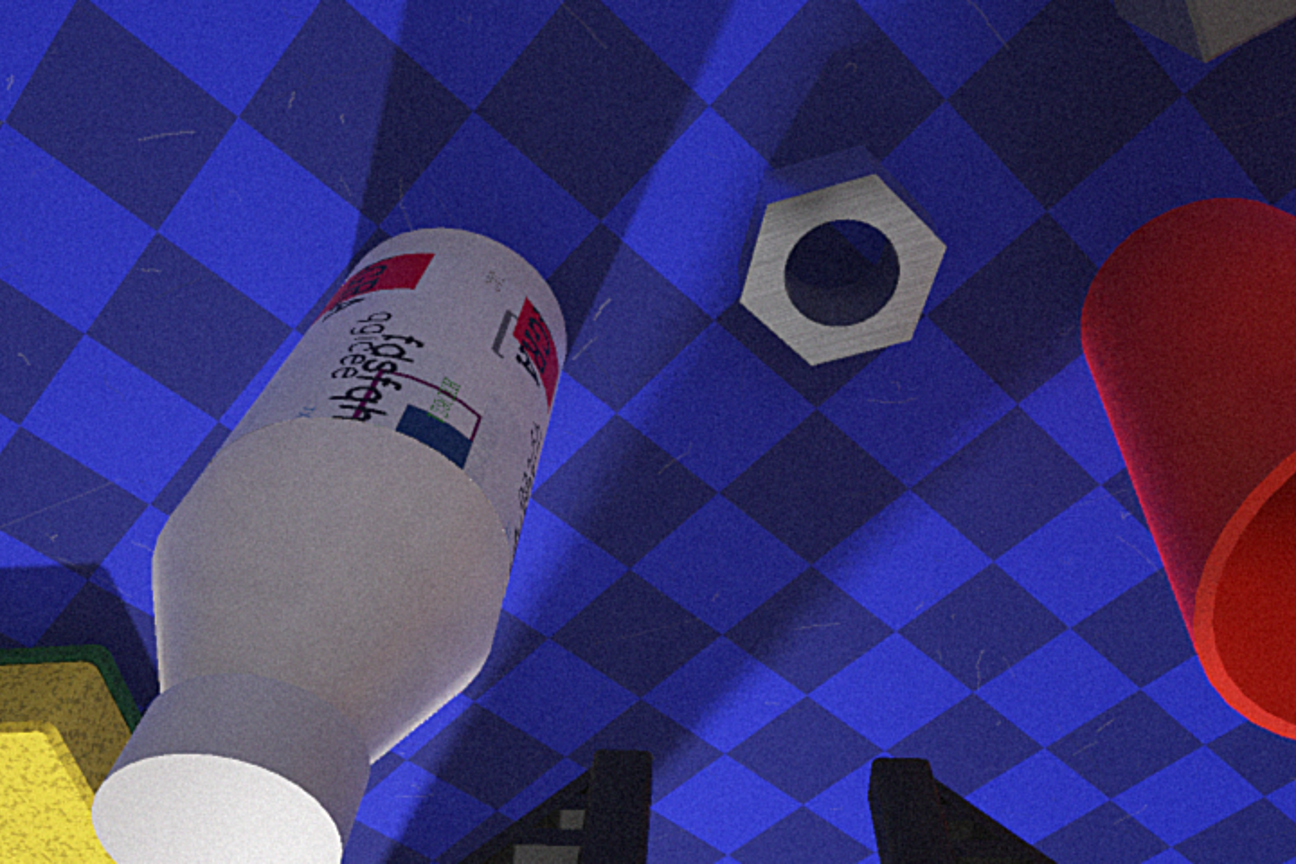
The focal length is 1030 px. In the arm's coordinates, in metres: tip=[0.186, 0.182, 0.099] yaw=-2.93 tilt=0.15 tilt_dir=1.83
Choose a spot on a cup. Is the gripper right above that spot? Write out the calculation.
Cup: at (1246, 398)
Spot straight below the gripper: (737, 337)
Offset right in the picture ≈ 0.078 m
Offset up in the picture ≈ 0.031 m, after correcting for the viewing angle (in raw pixels, the point is below the landing spot)
Picture right, in the arm's axes = (cos(yaw), sin(yaw)) = (cos(-2.93), sin(-2.93)) = (-0.978, -0.210)
Picture up, in the arm's axes = (-sin(yaw), cos(yaw)) = (0.210, -0.978)
Move = offset right · picture right + offset up · picture up = 0.078 · (-0.978, -0.210) + 0.031 · (0.210, -0.978) = (-0.070, -0.047) m
New position = tip + move = (0.186, 0.182) + (-0.070, -0.047) = (0.116, 0.135) m
Length of the move = √((-0.070)² + (-0.047)²) = 0.084 m
Lined up (within 0.02 m)? 0.084 ≥ 0.02, so no
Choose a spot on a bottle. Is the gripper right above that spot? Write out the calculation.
Bottle: at (341, 558)
Spot straight below the gripper: (737, 337)
Offset right in the picture ≈ -0.059 m
Offset up in the picture ≈ 0.018 m, after correcting for the viewing angle (in raw pixels, the point is below the landing spot)
Picture right, in the arm's axes = (cos(yaw), sin(yaw)) = (cos(-2.93), sin(-2.93)) = (-0.978, -0.210)
Picture up, in the arm's axes = (-sin(yaw), cos(yaw)) = (0.210, -0.978)
Move = offset right · picture right + offset up · picture up = -0.059 · (-0.978, -0.210) + 0.018 · (0.210, -0.978) = (0.061, -0.005) m
New position = tip + move = (0.186, 0.182) + (0.061, -0.005) = (0.247, 0.177) m
Length of the move = √(0.061² + (-0.005)²) = 0.061 m
Lined up (within 0.02 m)? 0.061 ≥ 0.02, so no
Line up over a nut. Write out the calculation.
Nut: at (859, 303)
Spot straight below the gripper: (737, 337)
Offset right in the picture ≈ 0.027 m
Offset up in the picture ≈ 0.015 m
Picture right, in the arm's axes = (cos(yaw), sin(yaw)) = (cos(-2.93), sin(-2.93)) = (-0.978, -0.210)
Picture up, in the arm's axes = (-sin(yaw), cos(yaw)) = (0.210, -0.978)
Move = offset right · picture right + offset up · picture up = 0.027 · (-0.978, -0.210) + 0.015 · (0.210, -0.978) = (-0.023, -0.020) m
New position = tip + move = (0.186, 0.182) + (-0.023, -0.020) = (0.163, 0.162) m
Length of the move = √((-0.023)² + (-0.020)²) = 0.030 m
Lined up to begin with (within 0.02 m)? 0.030 ≥ 0.02, so no
